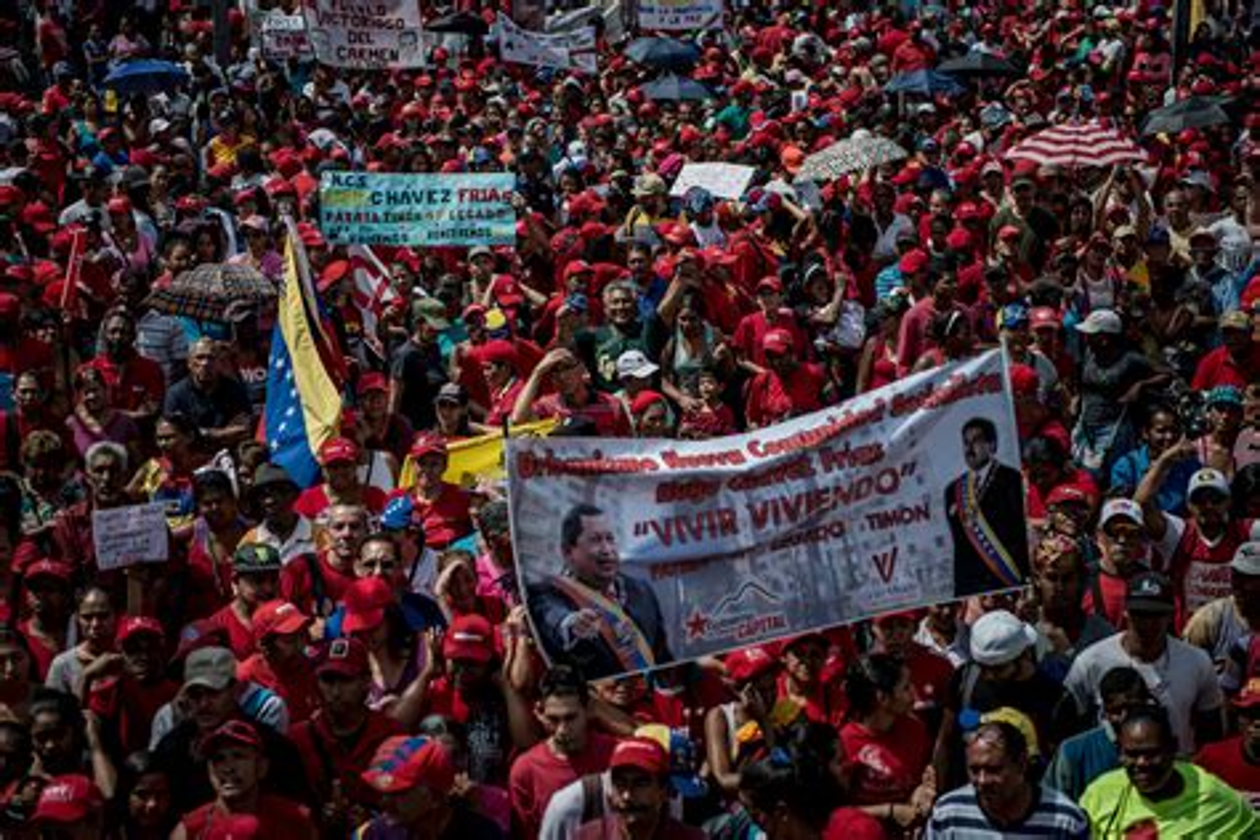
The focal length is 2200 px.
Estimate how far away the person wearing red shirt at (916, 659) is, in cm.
730.5
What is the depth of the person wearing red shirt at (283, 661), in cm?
714.5
